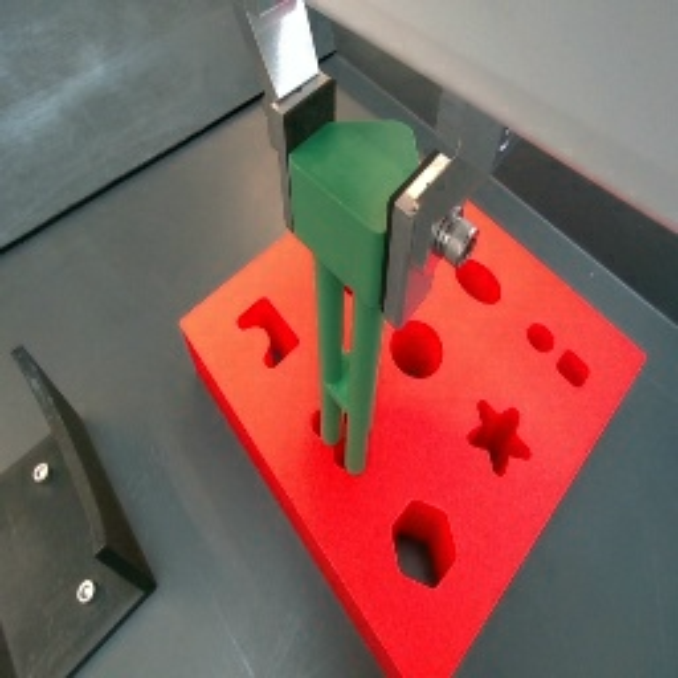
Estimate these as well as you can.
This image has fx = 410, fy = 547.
At what distance from the camera does the spot at column 549, row 464 appear?
(A) 24.3 centimeters
(B) 35.2 centimeters
(C) 51.1 centimeters
-> A
Does the spot at column 46, row 303 appear closer to the camera than the spot at column 184, row 104 in this picture?
(A) No
(B) Yes
-> B
What's the range from the camera to the spot at column 67, row 568?
(A) 7.8 centimeters
(B) 25.4 centimeters
(C) 14.0 centimeters
-> B
Which is further off, the spot at column 117, row 186 or the spot at column 385, row 258?
(A) the spot at column 117, row 186
(B) the spot at column 385, row 258
-> A
